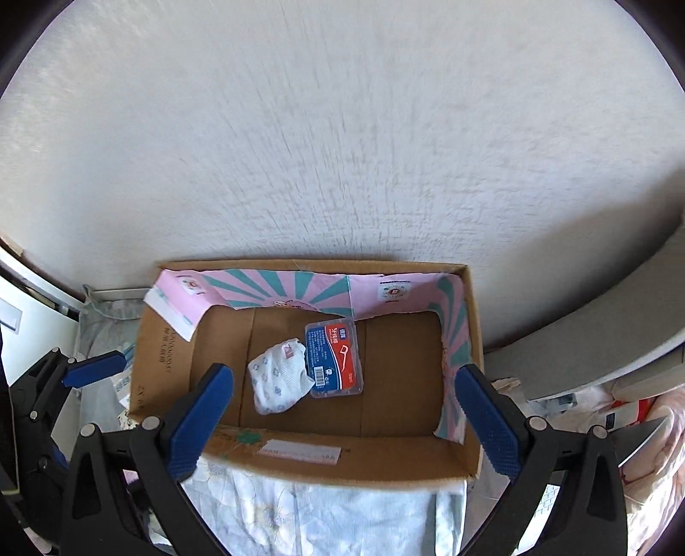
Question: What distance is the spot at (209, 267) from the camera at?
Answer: Around 22.5 cm

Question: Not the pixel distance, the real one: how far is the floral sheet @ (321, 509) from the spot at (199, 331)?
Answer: Around 26.3 cm

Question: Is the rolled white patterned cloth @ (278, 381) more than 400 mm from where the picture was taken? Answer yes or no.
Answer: No

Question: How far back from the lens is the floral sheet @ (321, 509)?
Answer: Around 21.1 cm

